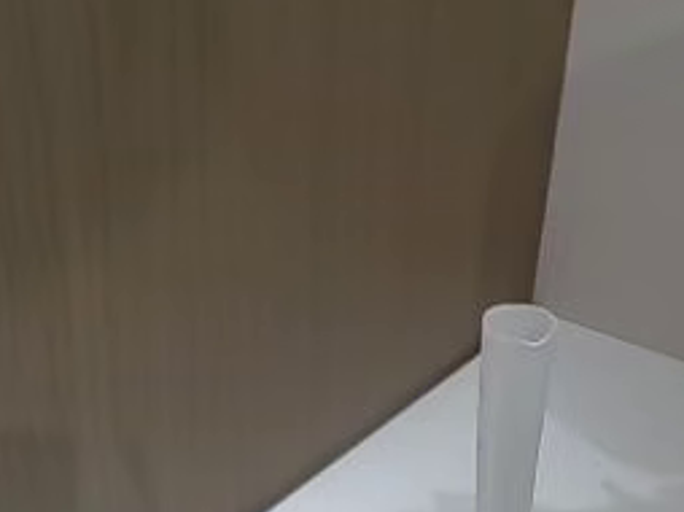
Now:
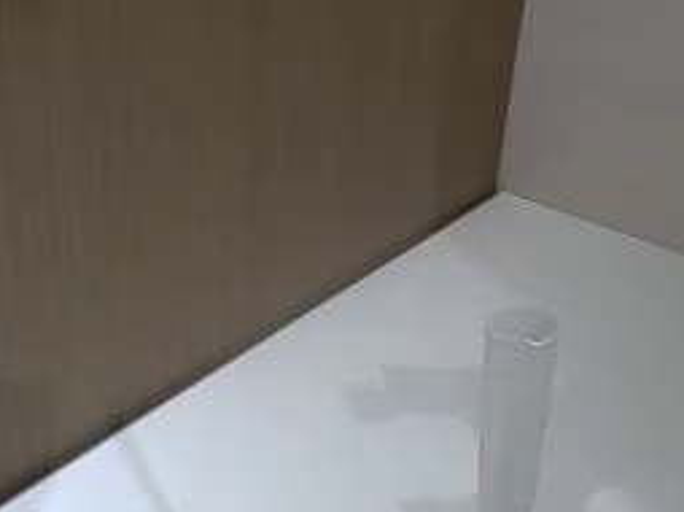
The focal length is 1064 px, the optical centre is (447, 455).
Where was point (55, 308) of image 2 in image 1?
[146, 462]
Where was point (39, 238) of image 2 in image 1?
[134, 404]
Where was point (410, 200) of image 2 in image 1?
[454, 329]
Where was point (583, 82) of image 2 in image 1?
[611, 216]
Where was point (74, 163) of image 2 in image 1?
[164, 338]
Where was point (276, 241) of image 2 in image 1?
[334, 380]
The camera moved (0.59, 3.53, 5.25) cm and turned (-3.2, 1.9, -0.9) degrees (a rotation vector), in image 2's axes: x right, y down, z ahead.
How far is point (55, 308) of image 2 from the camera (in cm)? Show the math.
Same point in image 1: (146, 462)
Lens distortion: small
Corrected for the turn = (146, 462) rotated by (3.2, -1.9, 0.9) degrees = (107, 397)
Disparity in y = 397 - 308 = 89 px
Pixels from centre = 397 - 455 = -58 px
Depth = (focal length * move down - pixels from centre * move ahead) / disparity = (1064 * 3.53 - (-58) * 5.25) / 89 = (3755.92 - (-304.5)) / 89 = 4060.42 / 89 = 45.6 cm
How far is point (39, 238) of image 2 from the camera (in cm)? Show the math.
Same point in image 1: (134, 404)
Lens distortion: small
Corrected for the turn = (134, 404) rotated by (3.2, -1.9, 0.9) degrees = (95, 338)
Disparity in y = 338 - 238 = 100 px
Pixels from centre = 338 - 455 = -117 px
Depth = (focal length * move down - pixels from centre * move ahead) / disparity = (1064 * 3.53 - (-117) * 5.25) / 100 = (3755.92 - (-614.25)) / 100 = 4370.17 / 100 = 43.7 cm
